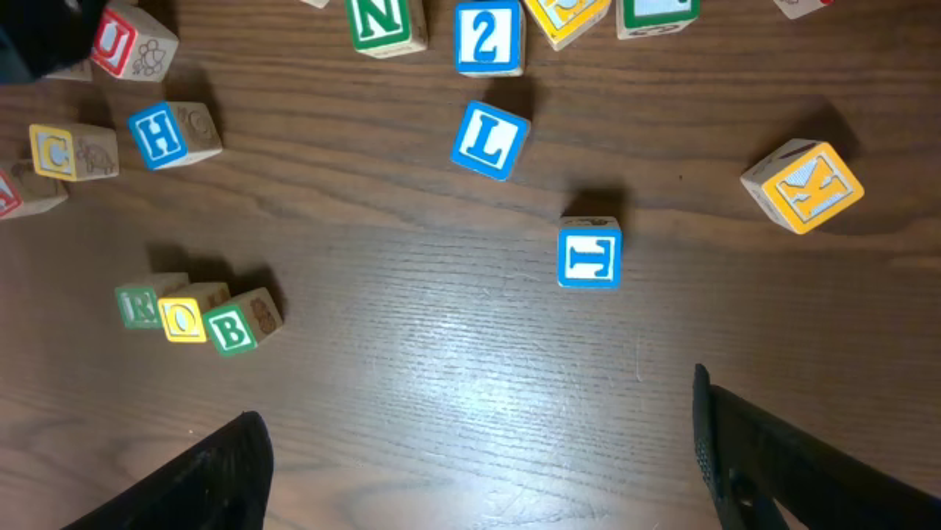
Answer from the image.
Operator: Going left to right through the image, is the cube near (802, 184) the first of the yellow block near (50, 140) and the cube near (802, 184) you would count?
A. yes B. no
Robot: B.
Operator: Suppose I flip the picture like a mirror. Where does the blue block near (491, 134) land relative to the cube near (802, 184): left or right?
A. left B. right
Robot: B.
